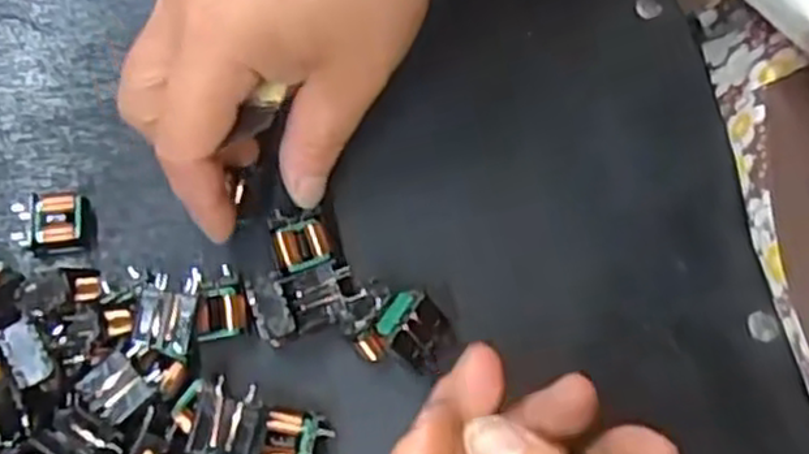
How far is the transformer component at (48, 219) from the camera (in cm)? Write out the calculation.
Edges: (11, 231), (95, 231)
Physical size ≈ 2.9 cm
Apparent size = 95 − 11 = 84 px
Focal length ≈ 880 px
Distance = focal length × physical size ÷ apparent size = 880 × 2.9 ÷ 84 = 30.4 cm
